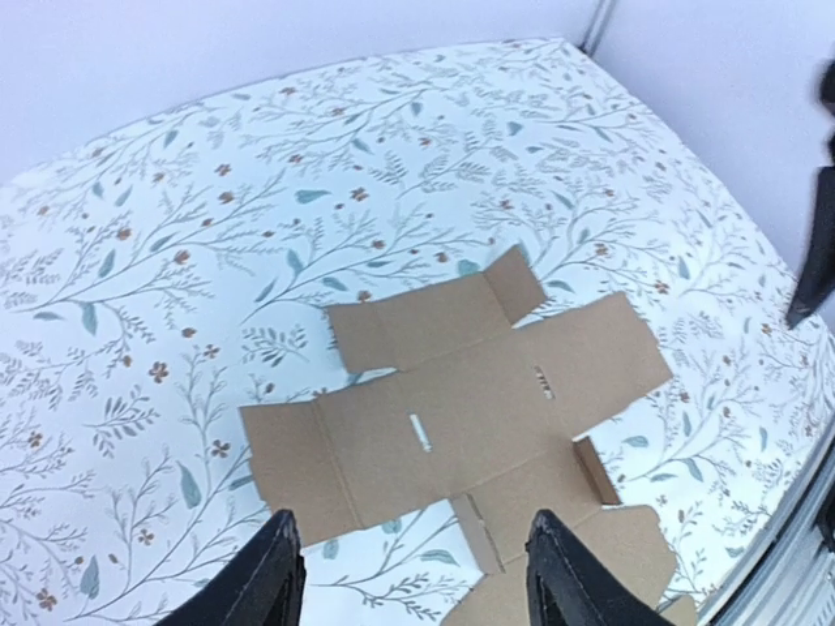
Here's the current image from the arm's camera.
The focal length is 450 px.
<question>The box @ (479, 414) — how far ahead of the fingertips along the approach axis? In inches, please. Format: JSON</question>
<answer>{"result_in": 7.7}</answer>
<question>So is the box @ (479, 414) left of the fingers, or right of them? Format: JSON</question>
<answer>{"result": "right"}</answer>
